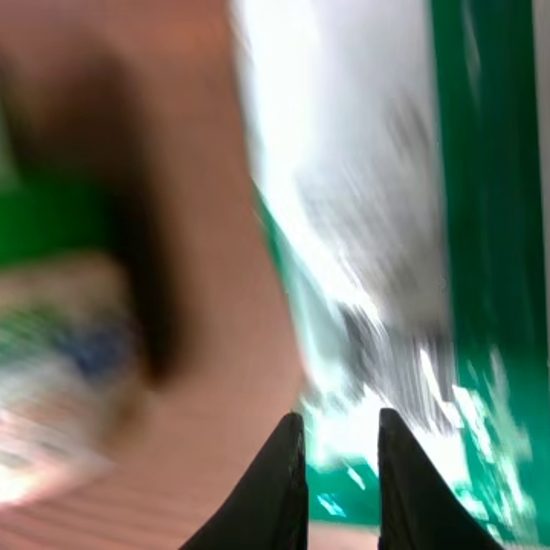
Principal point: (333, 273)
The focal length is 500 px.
Query: How is the green plastic glove packet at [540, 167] positioned relative to the gripper's fingertips? Answer with x, y, z in metres, where the camera axes are x right, y down, z forward.
Result: [0.045, -0.058, 0.012]
Query: In metres, how far is the jar from the fingertips along x, y and z, given camera axes x right, y down, z forward? Positive values mean it lies in that axis's positive direction from the fingertips.
Result: [-0.081, -0.006, 0.028]
